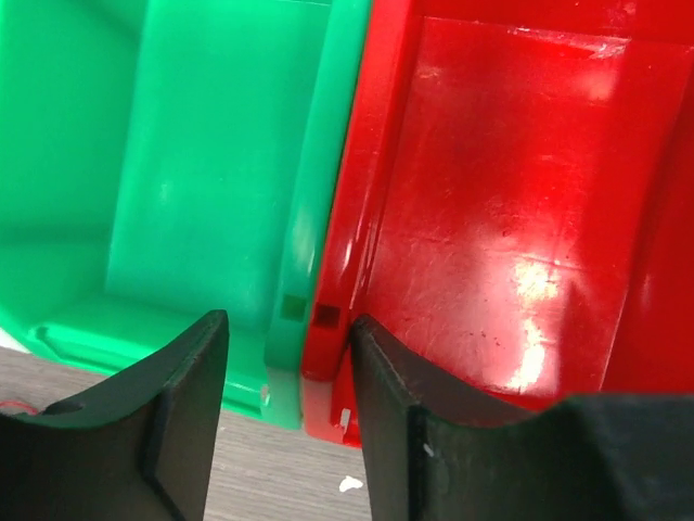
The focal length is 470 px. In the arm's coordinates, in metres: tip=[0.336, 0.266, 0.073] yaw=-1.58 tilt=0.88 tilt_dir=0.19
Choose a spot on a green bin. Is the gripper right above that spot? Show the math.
Green bin: at (156, 111)
Where the gripper would land: (286, 323)
Gap right in the picture ≈ -0.074 m
Gap up in the picture ≈ 0.087 m
Picture right, in the arm's axes = (cos(yaw), sin(yaw)) = (cos(-1.58), sin(-1.58)) = (-0.009, -1.000)
Picture up, in the arm's axes = (-sin(yaw), cos(yaw)) = (1.000, -0.009)
Move = gap right × picture right + gap up × picture up = -0.074 × (-0.009, -1.000) + 0.087 × (1.000, -0.009) = (0.088, 0.073) m
Target = tip + move = (0.336, 0.266) + (0.088, 0.073) = (0.424, 0.339) m
Distance to move = √(0.088² + 0.073²) = 0.114 m
Lined up (within 0.02 m)? 0.114 ≥ 0.02, so no
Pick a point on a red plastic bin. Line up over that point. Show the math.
Red plastic bin: at (545, 243)
Where the gripper would land: (286, 323)
Gap right in the picture ≈ 0.092 m
Gap up in the picture ≈ 0.027 m
Picture right, in the arm's axes = (cos(yaw), sin(yaw)) = (cos(-1.58), sin(-1.58)) = (-0.009, -1.000)
Picture up, in the arm's axes = (-sin(yaw), cos(yaw)) = (1.000, -0.009)
Move = gap right × picture right + gap up × picture up = 0.092 × (-0.009, -1.000) + 0.027 × (1.000, -0.009) = (0.026, -0.092) m
Target = tip + move = (0.336, 0.266) + (0.026, -0.092) = (0.362, 0.174) m
Distance to move = √(0.026² + (-0.092)²) = 0.096 m
Lined up before the move (within 0.02 m)? 0.096 ≥ 0.02, so no
